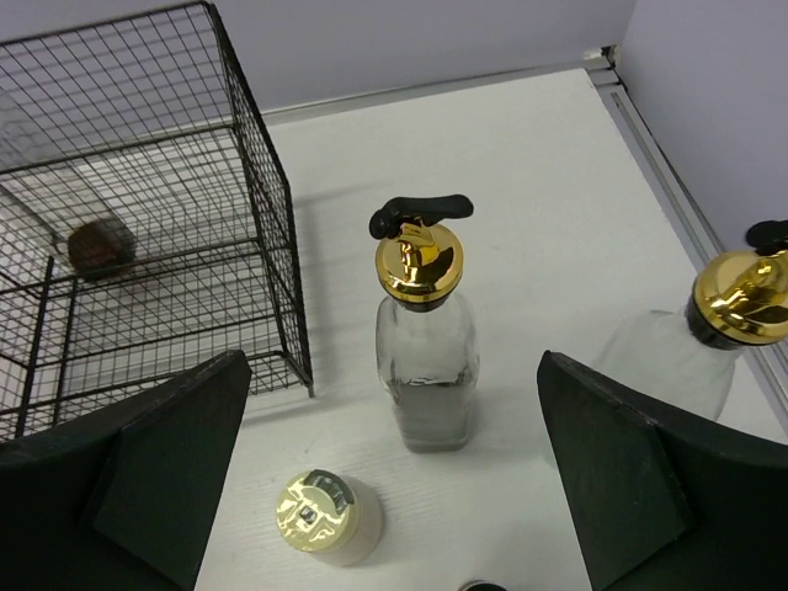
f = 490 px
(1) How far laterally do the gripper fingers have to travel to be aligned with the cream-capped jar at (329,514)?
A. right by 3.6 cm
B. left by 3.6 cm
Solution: B
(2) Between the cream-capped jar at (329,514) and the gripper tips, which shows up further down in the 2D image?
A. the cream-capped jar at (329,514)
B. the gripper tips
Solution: A
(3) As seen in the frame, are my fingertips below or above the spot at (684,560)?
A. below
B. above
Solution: B
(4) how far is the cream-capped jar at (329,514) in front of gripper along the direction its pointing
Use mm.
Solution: 8 mm.
